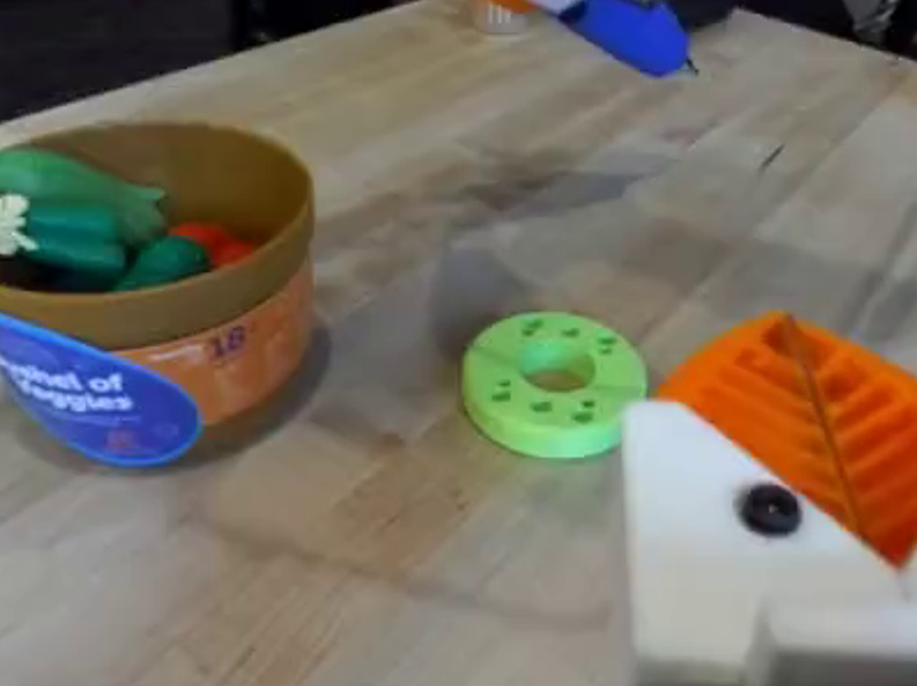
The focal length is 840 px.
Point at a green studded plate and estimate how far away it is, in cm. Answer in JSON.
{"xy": [550, 366], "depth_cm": 41.7}
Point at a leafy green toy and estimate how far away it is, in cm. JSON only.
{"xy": [26, 172], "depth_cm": 33.8}
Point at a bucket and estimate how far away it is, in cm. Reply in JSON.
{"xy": [146, 370], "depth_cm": 30.6}
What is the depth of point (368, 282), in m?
0.47
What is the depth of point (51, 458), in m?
0.35
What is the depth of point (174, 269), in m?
0.33
